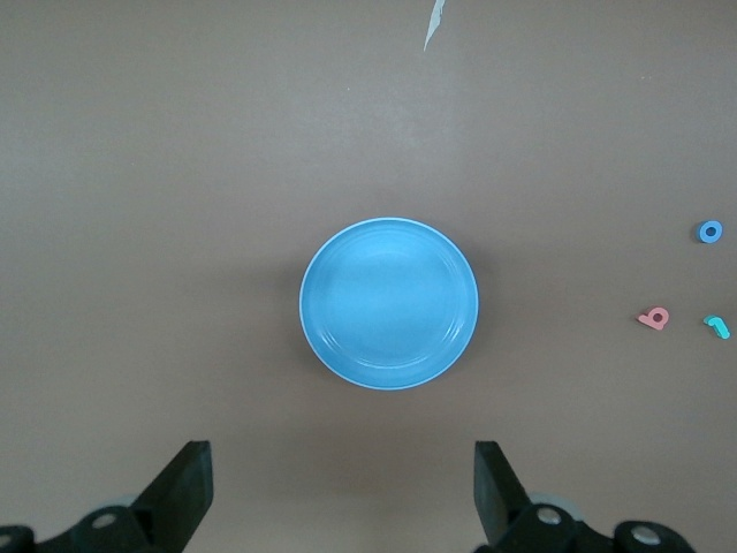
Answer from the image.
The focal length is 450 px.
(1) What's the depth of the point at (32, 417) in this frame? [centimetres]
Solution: 55.3 centimetres
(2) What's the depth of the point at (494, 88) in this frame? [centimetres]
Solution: 46.7 centimetres
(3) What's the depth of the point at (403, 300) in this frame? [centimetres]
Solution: 51.2 centimetres
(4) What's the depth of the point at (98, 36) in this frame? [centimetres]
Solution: 45.8 centimetres
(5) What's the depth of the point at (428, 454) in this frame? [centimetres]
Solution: 56.0 centimetres
